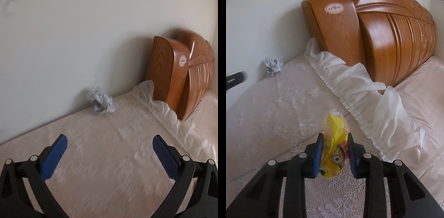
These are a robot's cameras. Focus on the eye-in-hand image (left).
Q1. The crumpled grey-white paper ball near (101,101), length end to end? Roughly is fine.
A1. 0.07 metres

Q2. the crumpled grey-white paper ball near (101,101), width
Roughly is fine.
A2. 0.05 metres

